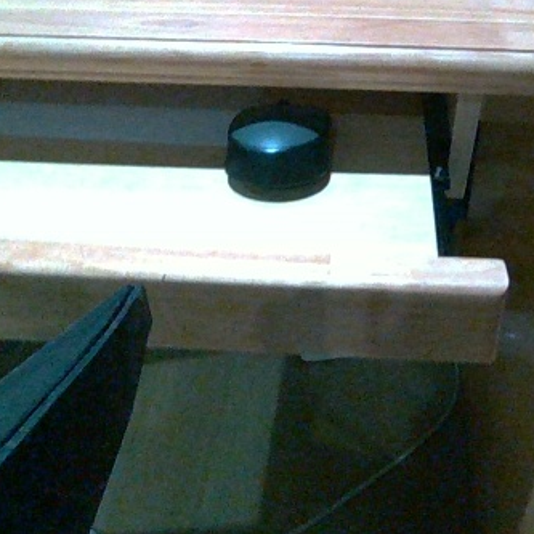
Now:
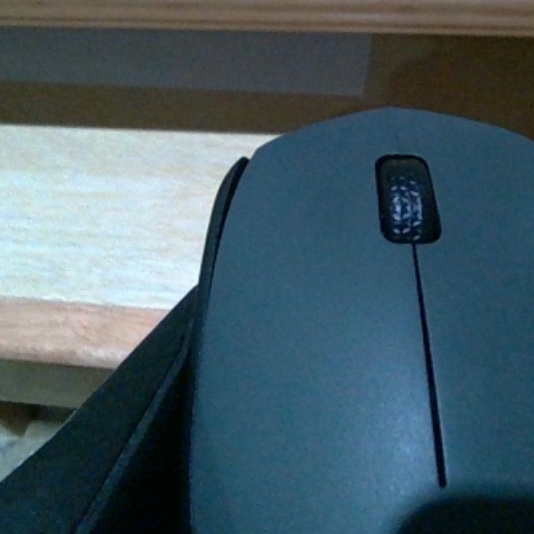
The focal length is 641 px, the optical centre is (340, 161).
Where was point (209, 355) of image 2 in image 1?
on the gripper
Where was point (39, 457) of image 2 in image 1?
on the gripper
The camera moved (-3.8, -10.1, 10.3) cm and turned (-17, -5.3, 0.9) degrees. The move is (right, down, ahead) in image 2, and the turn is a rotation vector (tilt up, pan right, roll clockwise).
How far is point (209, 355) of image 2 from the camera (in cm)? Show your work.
Same point in image 1: it moves with the camera, so can't triangulate
Depth ≈ 7.6 cm
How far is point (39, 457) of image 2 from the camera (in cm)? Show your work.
Same point in image 1: it moves with the camera, so can't triangulate
Depth ≈ 6.5 cm
